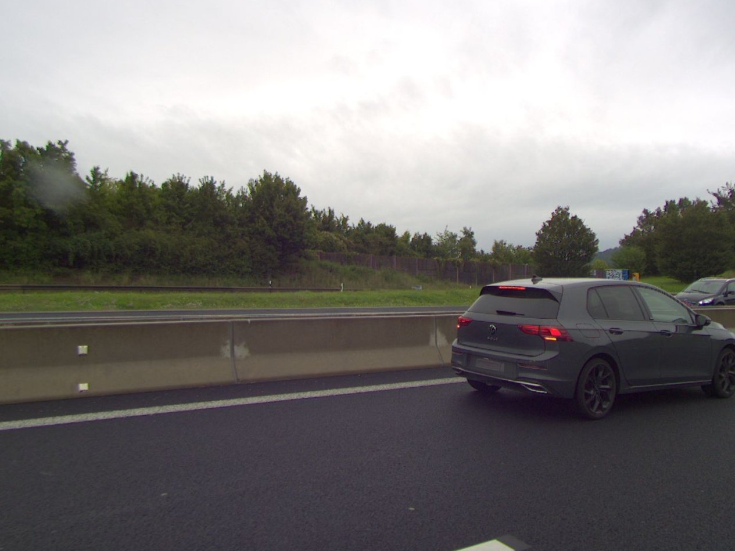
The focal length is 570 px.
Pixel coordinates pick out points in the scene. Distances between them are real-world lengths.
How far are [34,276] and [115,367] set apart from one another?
3991 centimetres

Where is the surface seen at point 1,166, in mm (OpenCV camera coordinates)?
(-27549, -7894, 41422)

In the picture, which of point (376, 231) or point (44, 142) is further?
point (376, 231)

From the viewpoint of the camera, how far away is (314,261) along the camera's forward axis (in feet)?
206

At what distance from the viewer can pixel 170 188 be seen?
5215 centimetres

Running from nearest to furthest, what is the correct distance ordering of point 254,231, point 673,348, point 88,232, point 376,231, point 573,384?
point 573,384 < point 673,348 < point 88,232 < point 254,231 < point 376,231

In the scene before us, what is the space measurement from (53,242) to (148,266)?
773 centimetres

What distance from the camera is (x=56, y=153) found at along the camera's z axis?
46.1 metres

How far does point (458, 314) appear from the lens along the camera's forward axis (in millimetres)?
6084

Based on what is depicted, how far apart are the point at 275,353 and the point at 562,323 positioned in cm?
378

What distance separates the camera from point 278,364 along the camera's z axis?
779cm

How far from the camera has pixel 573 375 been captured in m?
6.03

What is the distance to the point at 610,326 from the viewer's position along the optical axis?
6.42 metres

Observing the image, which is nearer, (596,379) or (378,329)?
(596,379)

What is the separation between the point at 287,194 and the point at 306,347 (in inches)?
1988

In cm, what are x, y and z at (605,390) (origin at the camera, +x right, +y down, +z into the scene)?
(253, 119, 630)

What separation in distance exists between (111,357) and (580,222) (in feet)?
179

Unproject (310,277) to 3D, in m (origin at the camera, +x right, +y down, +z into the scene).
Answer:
(-6.06, 0.23, 59.79)

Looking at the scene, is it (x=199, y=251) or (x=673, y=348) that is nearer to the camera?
(x=673, y=348)

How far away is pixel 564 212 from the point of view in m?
55.8

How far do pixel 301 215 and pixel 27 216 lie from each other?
2575 centimetres

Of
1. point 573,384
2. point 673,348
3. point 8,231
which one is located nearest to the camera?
point 573,384

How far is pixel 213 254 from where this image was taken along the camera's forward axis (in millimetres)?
52115
